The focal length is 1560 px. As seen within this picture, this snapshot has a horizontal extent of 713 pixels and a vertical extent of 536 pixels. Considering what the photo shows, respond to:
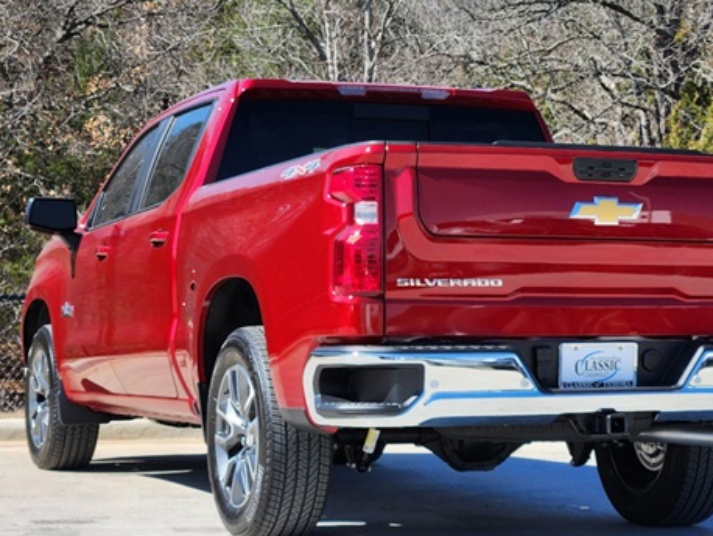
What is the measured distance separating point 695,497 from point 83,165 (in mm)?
15792

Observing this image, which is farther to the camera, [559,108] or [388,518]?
[559,108]

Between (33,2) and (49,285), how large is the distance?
13.3 metres

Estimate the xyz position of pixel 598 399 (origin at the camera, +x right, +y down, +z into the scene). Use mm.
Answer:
(954, 518, 6135)

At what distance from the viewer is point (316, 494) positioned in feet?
21.4

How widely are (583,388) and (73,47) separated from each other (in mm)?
18088

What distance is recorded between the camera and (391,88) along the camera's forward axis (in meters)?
8.06

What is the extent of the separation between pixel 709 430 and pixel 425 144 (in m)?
1.77

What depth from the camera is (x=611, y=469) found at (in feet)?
26.4

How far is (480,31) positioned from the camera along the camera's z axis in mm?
22196

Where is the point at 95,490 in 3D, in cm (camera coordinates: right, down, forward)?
(-150, 128, 905)

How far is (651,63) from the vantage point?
22892mm

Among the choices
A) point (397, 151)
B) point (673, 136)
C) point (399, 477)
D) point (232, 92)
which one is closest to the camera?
point (397, 151)

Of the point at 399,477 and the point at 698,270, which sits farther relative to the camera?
the point at 399,477

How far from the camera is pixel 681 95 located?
2283cm

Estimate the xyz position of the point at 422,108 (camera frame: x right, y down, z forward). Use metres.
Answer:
(0.34, -0.83, 8.12)

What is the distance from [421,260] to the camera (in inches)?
234

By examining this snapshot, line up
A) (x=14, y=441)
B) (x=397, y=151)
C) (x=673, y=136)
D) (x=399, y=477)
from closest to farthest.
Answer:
(x=397, y=151) < (x=399, y=477) < (x=14, y=441) < (x=673, y=136)

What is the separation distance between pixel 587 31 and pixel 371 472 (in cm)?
1357

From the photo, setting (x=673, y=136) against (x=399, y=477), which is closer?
(x=399, y=477)

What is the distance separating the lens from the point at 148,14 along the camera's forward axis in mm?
23308

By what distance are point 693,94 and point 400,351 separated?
734 inches

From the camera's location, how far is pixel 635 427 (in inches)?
251
